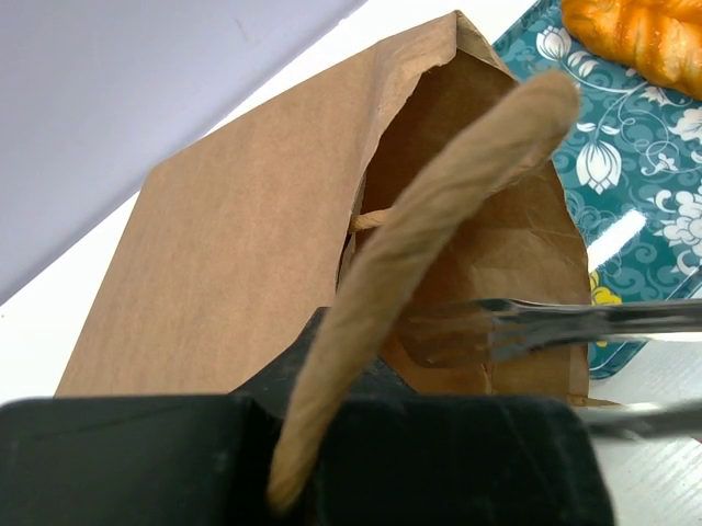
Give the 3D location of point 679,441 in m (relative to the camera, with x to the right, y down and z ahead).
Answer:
(0.219, 0.116, 0.286)

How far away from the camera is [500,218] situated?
0.768 ft

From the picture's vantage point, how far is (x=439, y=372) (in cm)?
26.3

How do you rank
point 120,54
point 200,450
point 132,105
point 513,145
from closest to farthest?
point 200,450
point 513,145
point 120,54
point 132,105

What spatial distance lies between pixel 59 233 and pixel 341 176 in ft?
1.55

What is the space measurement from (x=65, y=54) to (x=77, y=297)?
9.72 inches

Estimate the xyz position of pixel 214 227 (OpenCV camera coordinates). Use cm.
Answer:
(-6.7, -2.0, 20.5)

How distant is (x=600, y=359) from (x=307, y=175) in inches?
10.45

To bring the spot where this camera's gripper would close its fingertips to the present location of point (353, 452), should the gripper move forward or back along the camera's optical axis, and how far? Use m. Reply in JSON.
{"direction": "back", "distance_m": 0.117}

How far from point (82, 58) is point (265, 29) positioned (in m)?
0.18

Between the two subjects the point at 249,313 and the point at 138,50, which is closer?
the point at 249,313

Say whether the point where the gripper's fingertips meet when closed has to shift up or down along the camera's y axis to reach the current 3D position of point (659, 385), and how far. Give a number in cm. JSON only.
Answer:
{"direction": "down", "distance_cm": 6.5}

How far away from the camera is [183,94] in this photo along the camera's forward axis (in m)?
0.46

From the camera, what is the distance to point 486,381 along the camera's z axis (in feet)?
0.83

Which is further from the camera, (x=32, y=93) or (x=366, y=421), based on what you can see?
(x=32, y=93)

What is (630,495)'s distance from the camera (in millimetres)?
283

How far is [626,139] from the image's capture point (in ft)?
1.18

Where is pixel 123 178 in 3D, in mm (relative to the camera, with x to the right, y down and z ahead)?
(-263, -104, 486)

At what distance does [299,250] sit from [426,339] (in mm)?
133

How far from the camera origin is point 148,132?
46.2 cm

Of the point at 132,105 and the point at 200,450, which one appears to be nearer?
the point at 200,450

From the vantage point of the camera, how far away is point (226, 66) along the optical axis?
462 mm

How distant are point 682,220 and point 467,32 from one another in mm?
286

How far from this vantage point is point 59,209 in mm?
467

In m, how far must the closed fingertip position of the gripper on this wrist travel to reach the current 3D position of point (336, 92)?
0.09

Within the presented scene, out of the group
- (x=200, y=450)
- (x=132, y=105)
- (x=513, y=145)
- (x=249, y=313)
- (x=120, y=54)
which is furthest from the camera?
(x=132, y=105)

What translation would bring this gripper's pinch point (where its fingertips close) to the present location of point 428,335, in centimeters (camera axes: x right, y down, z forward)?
(5.1, 2.5, 11.4)
